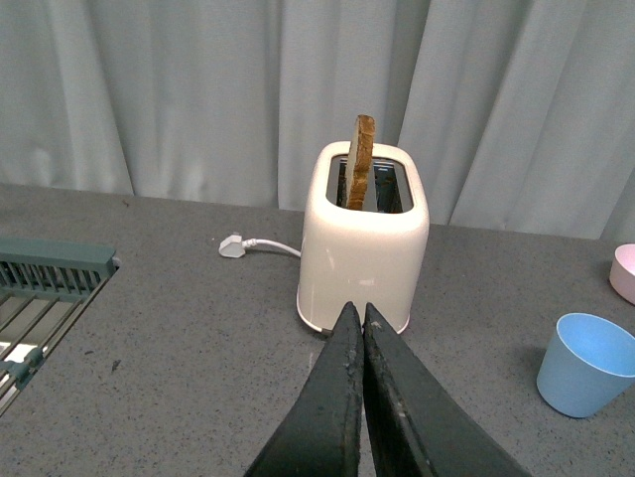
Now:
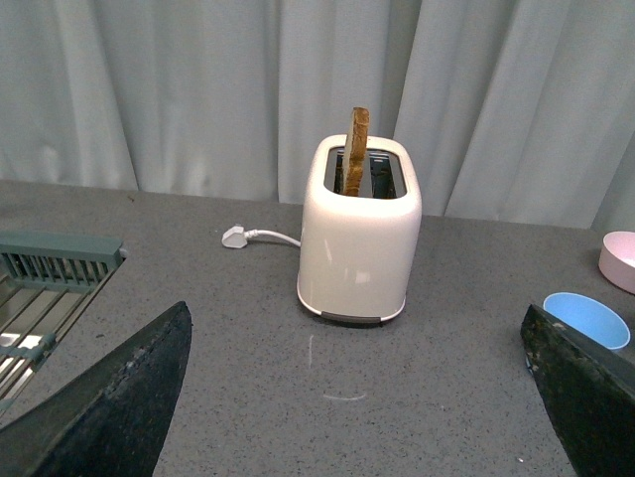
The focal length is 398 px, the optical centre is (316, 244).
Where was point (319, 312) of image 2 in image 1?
[320, 329]
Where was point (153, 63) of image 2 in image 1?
[149, 64]
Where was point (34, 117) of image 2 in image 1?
[26, 118]
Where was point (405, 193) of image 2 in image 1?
[411, 206]
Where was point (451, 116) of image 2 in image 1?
[458, 123]
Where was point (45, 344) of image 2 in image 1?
[31, 360]
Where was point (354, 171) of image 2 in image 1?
[359, 183]
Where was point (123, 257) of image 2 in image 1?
[116, 266]
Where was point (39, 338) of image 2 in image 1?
[28, 349]
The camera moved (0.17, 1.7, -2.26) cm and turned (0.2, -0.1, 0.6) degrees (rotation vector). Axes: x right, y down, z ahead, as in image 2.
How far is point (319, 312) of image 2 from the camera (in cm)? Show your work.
Same point in image 1: (320, 329)
Lens distortion: small
With the camera's turn undone = (320, 329) rotated by (-0.2, 0.1, -0.6) degrees = (322, 330)
Parallax in y = 330 - 312 = 18 px
Pixels from centre = 330 - 244 = 86 px
Depth = (focal length * move down - pixels from centre * move ahead) / parallax = (398 * 1.7 - 86 * (-2.26)) / 18 = (676.6 - (-194.36)) / 18 = 870.96 / 18 = 48.4 cm
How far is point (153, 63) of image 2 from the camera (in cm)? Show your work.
Same point in image 1: (149, 64)
Lens distortion: small
With the camera's turn undone = (149, 64) rotated by (-0.2, 0.1, -0.6) degrees = (148, 68)
Parallax in x = 148 - 153 = -5 px, too small to triangulate
Estimated depth ≈ 63.9 cm
